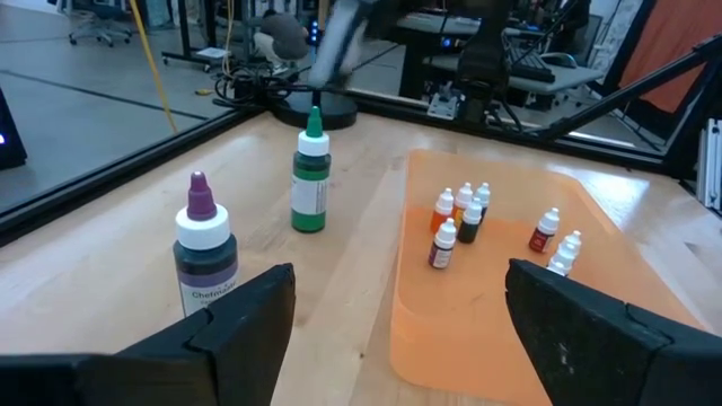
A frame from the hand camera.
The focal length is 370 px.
the green bottle at <311, 158> vs the purple bottle at <204, 247>, which is further away Answer: The green bottle
Could you tell me the width of the green bottle at <311, 158>? Report lengths in millimeters. Answer: 32 mm
Distance, the orange tray at <457, 350> to the green bottle at <311, 158>? Report lengths in millimeters. Answer: 196 mm
So how long's the green bottle at <311, 158>? Report lengths in millimeters. Answer: 118 mm
Work out how far the orange tray is from the camera's viewpoint. Report lengths in millimeters. Answer: 211 mm
